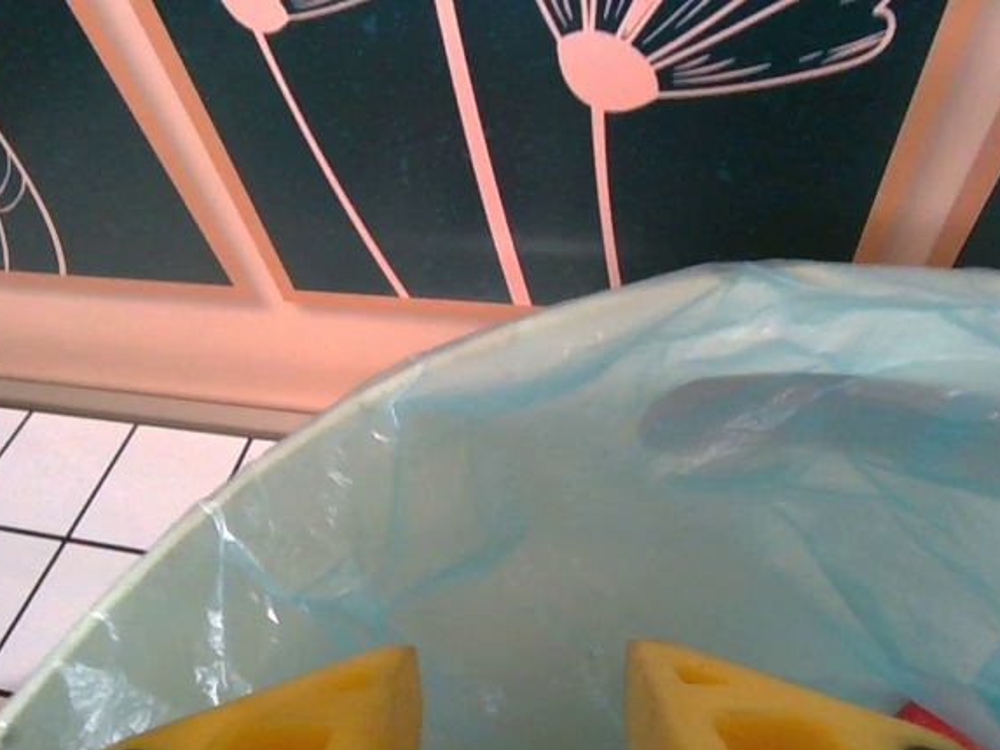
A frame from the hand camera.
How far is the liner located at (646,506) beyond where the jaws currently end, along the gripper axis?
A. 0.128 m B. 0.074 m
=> B
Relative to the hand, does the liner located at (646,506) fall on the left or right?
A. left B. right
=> B
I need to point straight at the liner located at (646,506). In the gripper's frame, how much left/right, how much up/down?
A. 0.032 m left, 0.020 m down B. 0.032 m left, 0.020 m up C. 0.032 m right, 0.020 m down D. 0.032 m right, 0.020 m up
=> C
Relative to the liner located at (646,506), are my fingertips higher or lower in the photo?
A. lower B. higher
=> A
